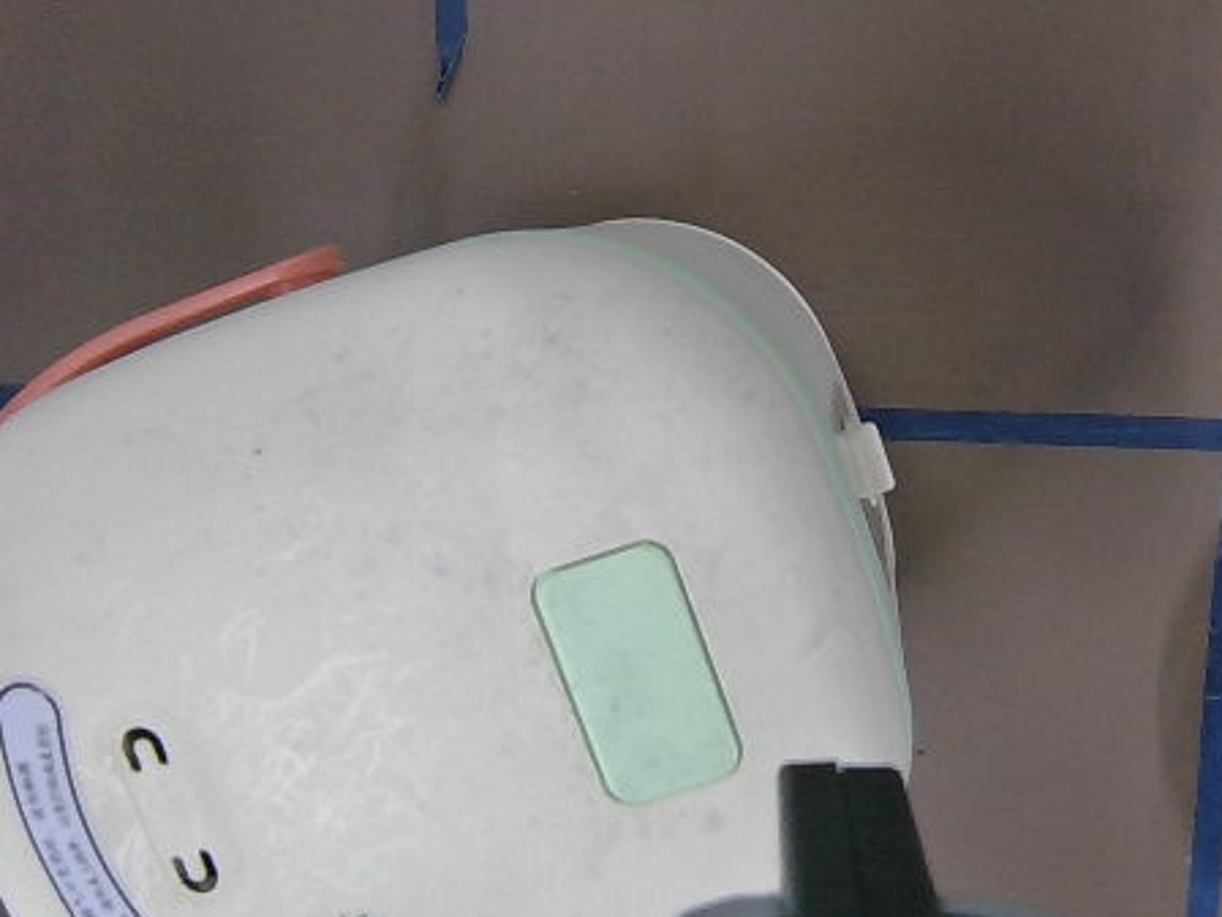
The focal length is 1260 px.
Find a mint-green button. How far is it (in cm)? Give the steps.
Position in the image: (616, 610)
Endpoints: (596, 560), (680, 790)
Size in pixels = sqrt((680 - 596)**2 + (790 - 560)**2) = 245 px
Physical size ~ 4.4 cm
Depth = focal length * physical size / size in pixels = 1260 * 4.4 / 245 = 22.6 cm
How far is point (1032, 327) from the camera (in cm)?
38.4
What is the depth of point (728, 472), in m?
0.22
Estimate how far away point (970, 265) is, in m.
0.38
